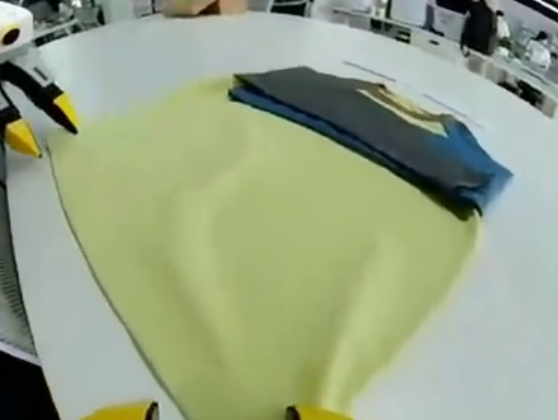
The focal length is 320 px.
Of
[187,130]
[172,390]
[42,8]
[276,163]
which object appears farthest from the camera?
[42,8]

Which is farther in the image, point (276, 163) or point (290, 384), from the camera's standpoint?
point (276, 163)

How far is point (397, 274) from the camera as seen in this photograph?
17.0cm

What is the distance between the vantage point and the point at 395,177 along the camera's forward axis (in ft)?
0.781

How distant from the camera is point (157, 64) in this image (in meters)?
0.492

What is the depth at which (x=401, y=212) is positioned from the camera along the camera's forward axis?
0.208 metres

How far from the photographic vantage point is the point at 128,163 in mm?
243

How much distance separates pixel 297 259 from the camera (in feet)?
0.574

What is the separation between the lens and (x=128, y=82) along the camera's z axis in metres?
0.416

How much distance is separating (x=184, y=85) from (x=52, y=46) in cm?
116.3

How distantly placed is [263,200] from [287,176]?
32 mm

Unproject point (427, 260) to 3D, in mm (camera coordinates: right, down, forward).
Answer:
(91, 27, 178)

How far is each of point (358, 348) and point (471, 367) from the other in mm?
66

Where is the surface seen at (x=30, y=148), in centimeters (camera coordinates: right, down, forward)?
(-24.3, -7.3, 24.9)

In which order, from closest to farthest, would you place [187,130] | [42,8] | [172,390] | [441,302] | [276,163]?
[172,390]
[441,302]
[276,163]
[187,130]
[42,8]

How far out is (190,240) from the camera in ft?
0.593

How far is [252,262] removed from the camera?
17.2 cm

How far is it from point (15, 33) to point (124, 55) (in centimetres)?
44.5

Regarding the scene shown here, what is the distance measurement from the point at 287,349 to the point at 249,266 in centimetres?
5.1

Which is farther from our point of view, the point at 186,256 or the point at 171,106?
the point at 171,106

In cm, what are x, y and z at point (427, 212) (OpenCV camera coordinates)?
(10.5, -0.2, 20.9)

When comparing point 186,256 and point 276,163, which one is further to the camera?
point 276,163
